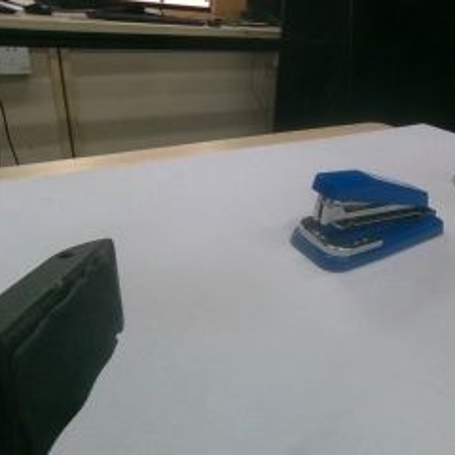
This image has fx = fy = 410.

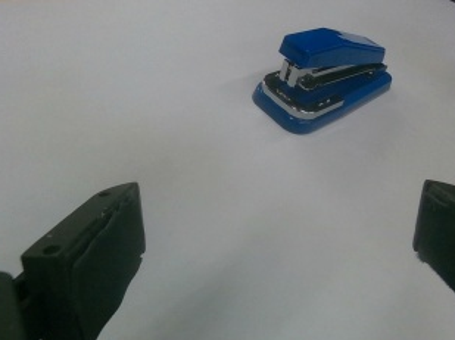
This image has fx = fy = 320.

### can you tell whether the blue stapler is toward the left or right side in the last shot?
right

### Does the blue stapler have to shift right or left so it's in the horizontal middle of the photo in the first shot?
left

